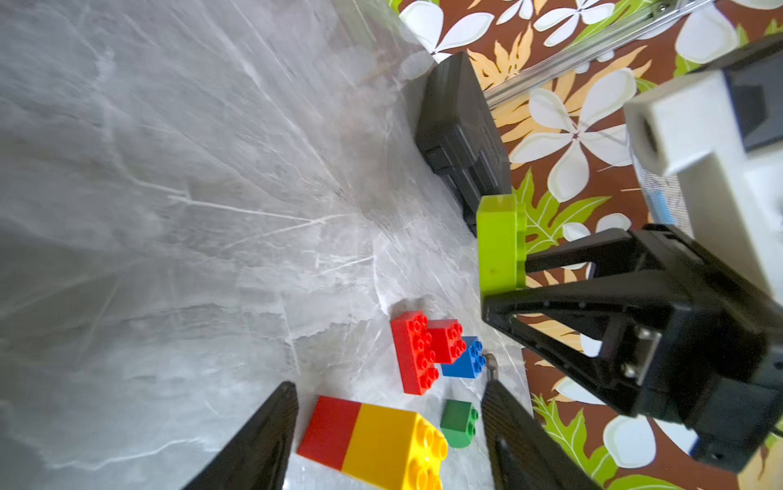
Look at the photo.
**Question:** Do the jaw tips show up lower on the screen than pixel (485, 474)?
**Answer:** no

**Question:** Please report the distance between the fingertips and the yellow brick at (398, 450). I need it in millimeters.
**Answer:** 56 mm

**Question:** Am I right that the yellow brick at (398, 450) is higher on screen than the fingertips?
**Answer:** no

